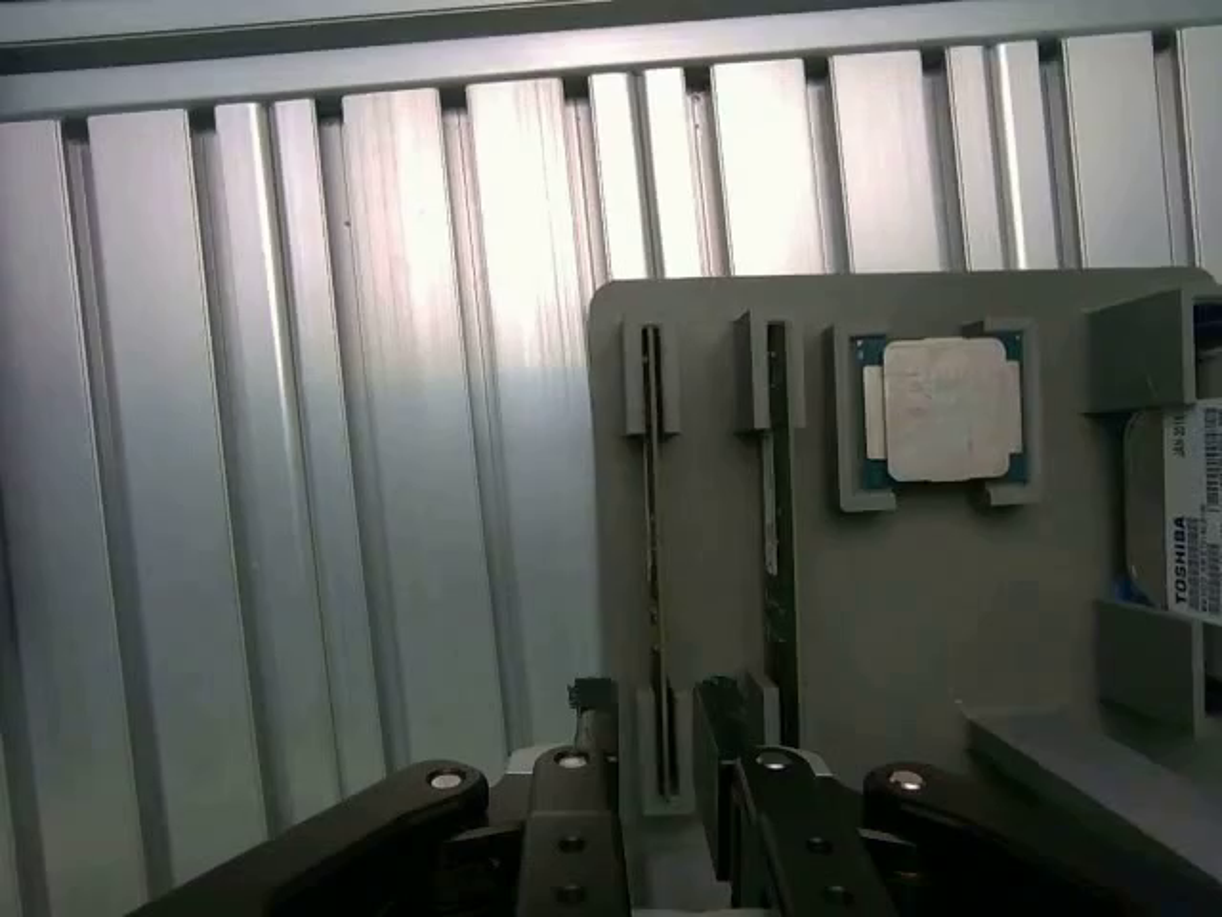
Operator: If a text caption were centered exactly between the labelled drive at x=1194, y=516 and the square silver processor at x=951, y=405, on which side of the caption would the labelled drive at x=1194, y=516 be: left or right?
Robot: right
Operator: If you traced a finger across the picture starting from its right side, would it hit the square silver processor at x=951, y=405 after the labelled drive at x=1194, y=516?
Robot: yes
